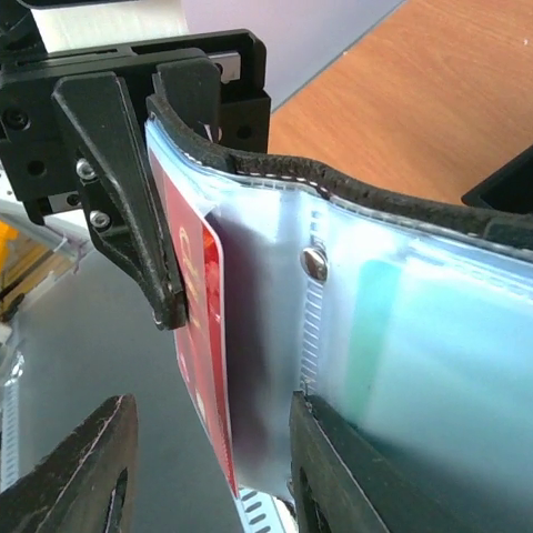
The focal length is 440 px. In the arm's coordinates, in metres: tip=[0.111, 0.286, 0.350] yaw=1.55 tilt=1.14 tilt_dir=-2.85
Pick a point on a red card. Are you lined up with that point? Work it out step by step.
Red card: pixel (198, 244)
Spot straight below the gripper: (257, 435)
Offset right in the image ≈ 0.012 m (measured in the arm's xy plane; from this camera angle, the point appears left of the landing spot)
Offset up in the image ≈ 0.027 m
Image right, in the arm's axes = (cos(yaw), sin(yaw)) = (cos(1.55), sin(1.55)) = (0.021, 1.000)
Image up, in the arm's axes = (-sin(yaw), cos(yaw)) = (-1.000, 0.021)
Move = offset right · image right + offset up · image up = 0.012 · (0.021, 1.000) + 0.027 · (-1.000, 0.021) = (-0.027, 0.013) m
New position = tip + move = (0.111, 0.286) + (-0.027, 0.013) = (0.084, 0.299) m
Distance to move = √((-0.027)² + 0.013²) = 0.030 m
Lined up (within 0.02 m)? 0.030 ≥ 0.02, so no
